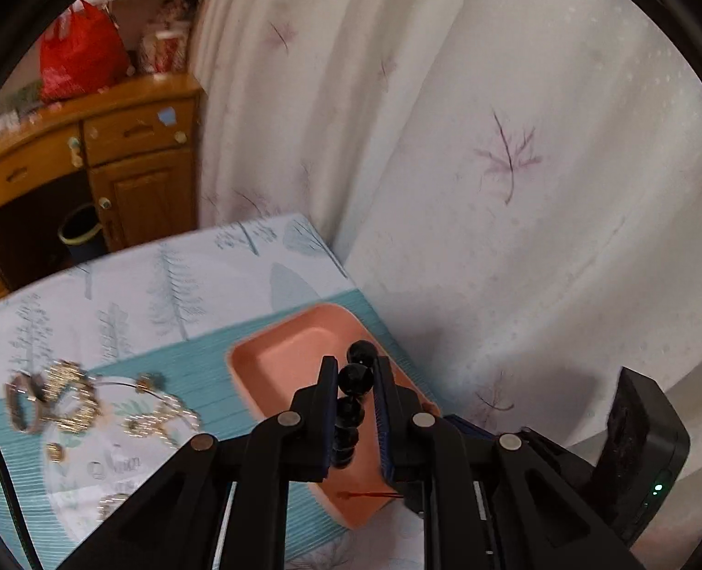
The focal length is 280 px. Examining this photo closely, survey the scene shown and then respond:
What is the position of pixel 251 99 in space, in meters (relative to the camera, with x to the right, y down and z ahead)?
(-0.174, -0.329, 0.400)

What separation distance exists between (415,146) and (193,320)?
0.902 ft

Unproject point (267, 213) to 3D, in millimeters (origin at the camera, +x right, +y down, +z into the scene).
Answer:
(-188, -160, 606)

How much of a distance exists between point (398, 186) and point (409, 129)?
58 millimetres

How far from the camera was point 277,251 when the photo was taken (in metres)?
0.363

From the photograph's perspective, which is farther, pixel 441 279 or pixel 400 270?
pixel 400 270

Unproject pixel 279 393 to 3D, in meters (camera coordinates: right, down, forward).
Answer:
(-0.068, 0.102, 0.248)

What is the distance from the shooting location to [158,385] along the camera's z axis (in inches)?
8.21

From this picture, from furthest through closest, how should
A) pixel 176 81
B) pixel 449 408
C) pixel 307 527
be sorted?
pixel 176 81 → pixel 449 408 → pixel 307 527

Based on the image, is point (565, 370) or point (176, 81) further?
point (176, 81)

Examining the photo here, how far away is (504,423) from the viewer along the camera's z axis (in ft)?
0.791

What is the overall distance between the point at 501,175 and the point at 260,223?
318 millimetres

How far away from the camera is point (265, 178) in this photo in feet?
1.778

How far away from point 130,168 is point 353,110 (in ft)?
2.286

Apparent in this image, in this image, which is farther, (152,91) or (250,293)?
(152,91)

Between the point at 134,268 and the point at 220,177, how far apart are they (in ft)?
1.068

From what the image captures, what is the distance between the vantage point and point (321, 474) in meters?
0.064

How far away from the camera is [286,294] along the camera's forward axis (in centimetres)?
32.6

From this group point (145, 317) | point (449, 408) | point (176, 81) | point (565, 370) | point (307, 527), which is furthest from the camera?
point (176, 81)

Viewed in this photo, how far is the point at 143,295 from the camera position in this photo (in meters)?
0.256

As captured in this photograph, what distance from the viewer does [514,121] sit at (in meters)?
0.151

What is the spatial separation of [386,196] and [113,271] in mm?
333

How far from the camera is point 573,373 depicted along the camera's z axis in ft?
0.630
